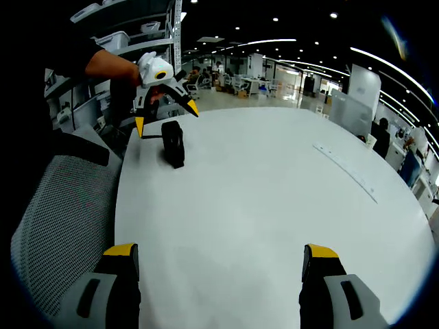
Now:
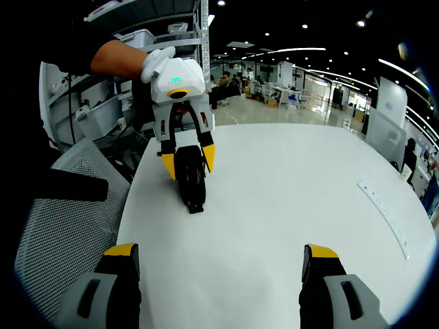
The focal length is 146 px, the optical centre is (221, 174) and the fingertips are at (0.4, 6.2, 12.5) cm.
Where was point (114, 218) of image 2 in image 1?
[107, 197]
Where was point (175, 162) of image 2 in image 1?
[162, 130]
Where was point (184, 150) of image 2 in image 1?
[167, 124]
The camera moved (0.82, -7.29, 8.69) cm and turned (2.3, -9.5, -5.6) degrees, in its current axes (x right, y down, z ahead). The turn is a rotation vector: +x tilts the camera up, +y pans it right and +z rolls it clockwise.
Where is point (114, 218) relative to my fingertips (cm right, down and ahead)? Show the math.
In image 1: (107, 197)
Lens distortion: too large to triangulate
Estimated depth ≈ 23.4 cm
Right of the camera ≈ -22.4 cm
Down from the camera ≈ 9.2 cm
Offset = (right, down, depth) - fingertips = (-22.4, 9.2, 23.4) - (0.4, 6.2, 12.5) = (-22.8, 3.0, 10.9) cm
Would the fingertips close on that exact spot? no
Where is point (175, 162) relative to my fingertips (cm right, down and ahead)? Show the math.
In image 1: (162, 130)
Lens distortion: too large to triangulate
Estimated depth ≈ 22.8 cm
Right of the camera ≈ -7.3 cm
Down from the camera ≈ -2.0 cm
Offset = (right, down, depth) - fingertips = (-7.3, -2.0, 22.8) - (0.4, 6.2, 12.5) = (-7.7, -8.2, 10.3) cm
Would the fingertips close on that exact spot? no
